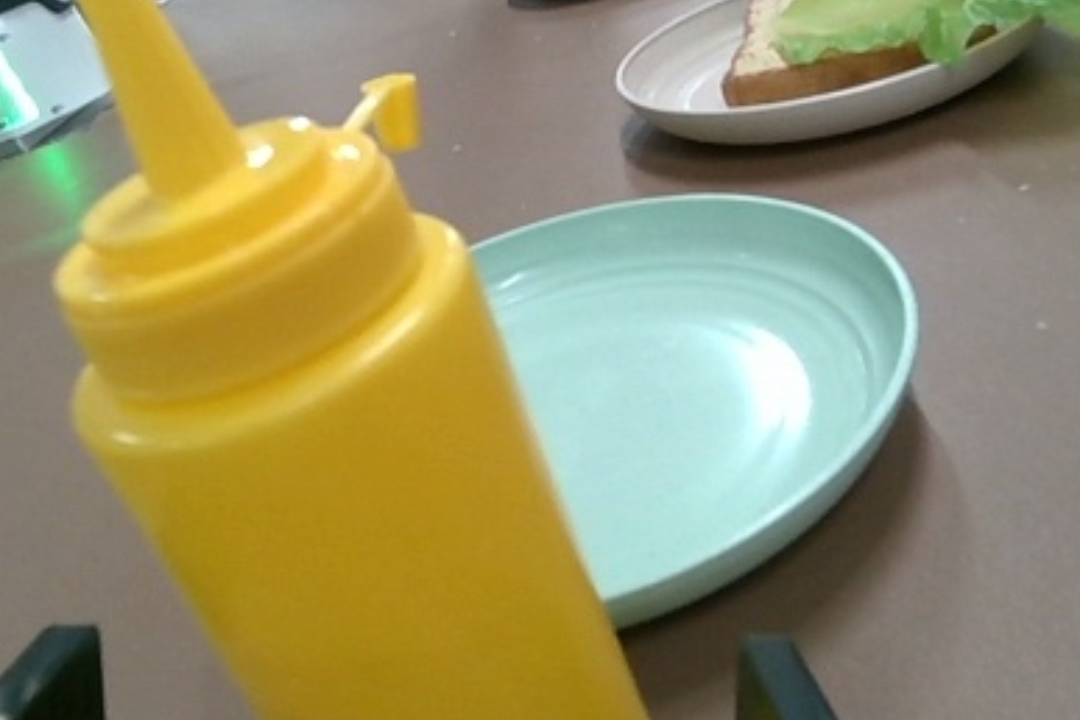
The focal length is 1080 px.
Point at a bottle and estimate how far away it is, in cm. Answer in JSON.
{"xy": [300, 406], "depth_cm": 10.2}
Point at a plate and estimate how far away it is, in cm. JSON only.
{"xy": [707, 344], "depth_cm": 33.2}
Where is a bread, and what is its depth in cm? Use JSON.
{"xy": [757, 76], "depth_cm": 48.6}
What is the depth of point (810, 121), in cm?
42.9
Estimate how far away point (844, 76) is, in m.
0.461
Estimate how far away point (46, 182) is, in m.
0.833
